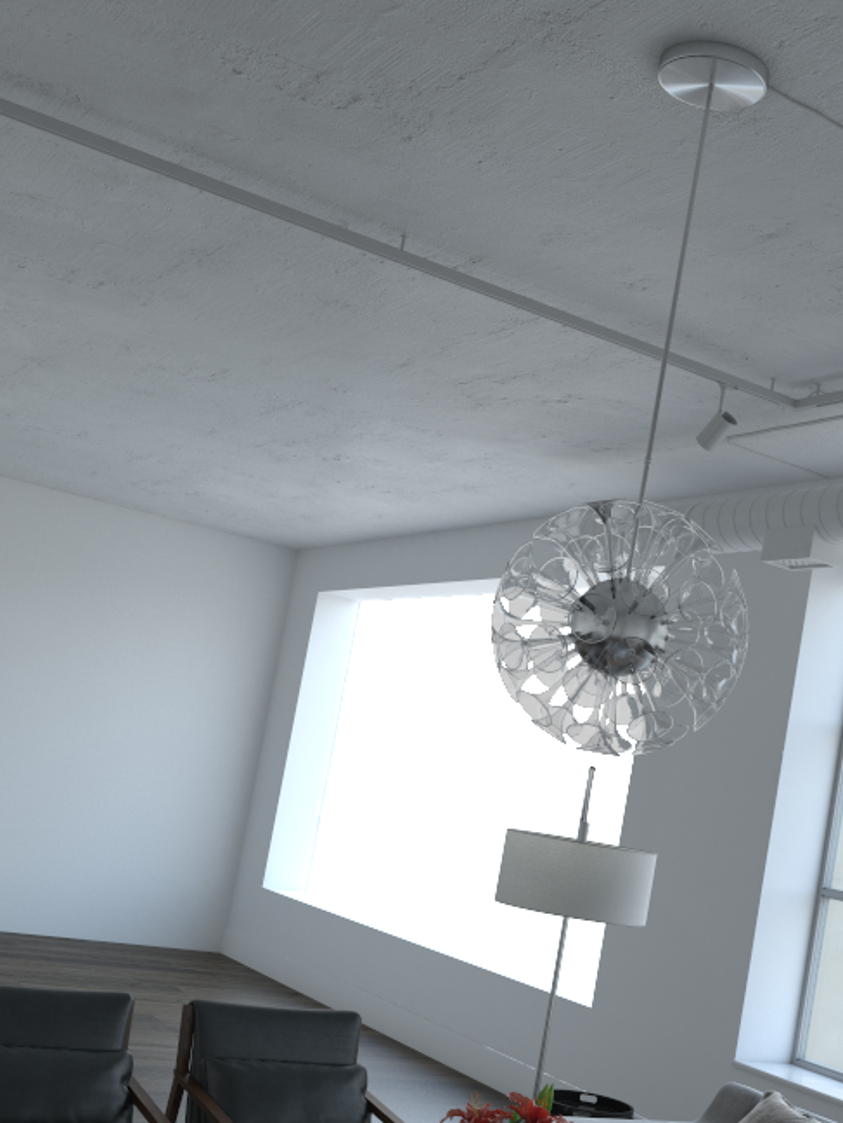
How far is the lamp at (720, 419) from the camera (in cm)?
549.8
